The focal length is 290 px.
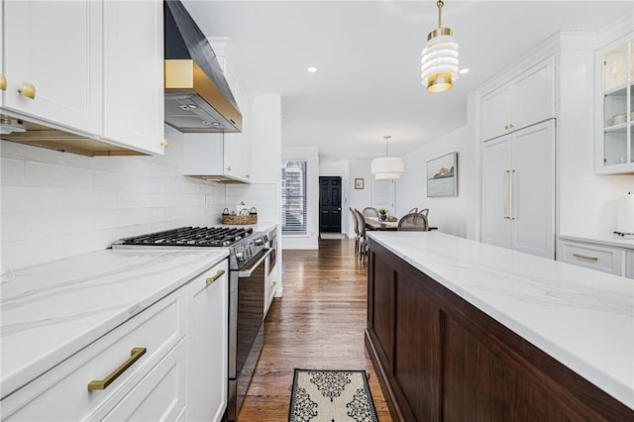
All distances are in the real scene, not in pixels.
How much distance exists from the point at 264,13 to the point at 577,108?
8.84ft

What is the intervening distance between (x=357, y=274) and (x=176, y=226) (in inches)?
118

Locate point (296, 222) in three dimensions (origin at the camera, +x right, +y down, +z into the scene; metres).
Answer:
(-0.52, 0.29, 7.36)

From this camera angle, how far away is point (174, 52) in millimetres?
1530

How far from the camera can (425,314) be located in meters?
1.16

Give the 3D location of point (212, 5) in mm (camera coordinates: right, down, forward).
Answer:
(-734, -1443, 2023)

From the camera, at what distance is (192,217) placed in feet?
8.22

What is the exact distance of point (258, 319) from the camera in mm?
2051

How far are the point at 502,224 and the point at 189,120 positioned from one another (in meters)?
3.23

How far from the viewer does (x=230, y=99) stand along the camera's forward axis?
6.72ft

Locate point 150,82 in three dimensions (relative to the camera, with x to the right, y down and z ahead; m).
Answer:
(-0.80, -0.61, 1.38)

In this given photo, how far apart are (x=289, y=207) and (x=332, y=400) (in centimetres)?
594

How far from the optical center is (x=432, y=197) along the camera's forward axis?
264 inches

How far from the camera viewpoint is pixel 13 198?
1.05 meters

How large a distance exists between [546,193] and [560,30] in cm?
136

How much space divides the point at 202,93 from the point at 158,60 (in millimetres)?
248

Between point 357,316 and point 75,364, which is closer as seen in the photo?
point 75,364

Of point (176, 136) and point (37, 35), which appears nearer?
point (37, 35)

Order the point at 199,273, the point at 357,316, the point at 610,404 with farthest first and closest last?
the point at 357,316, the point at 199,273, the point at 610,404

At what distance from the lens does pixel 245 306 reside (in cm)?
171

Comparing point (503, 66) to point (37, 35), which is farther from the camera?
point (503, 66)

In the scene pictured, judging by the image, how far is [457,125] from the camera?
5270 millimetres

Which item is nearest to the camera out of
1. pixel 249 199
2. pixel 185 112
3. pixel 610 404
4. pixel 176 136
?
pixel 610 404
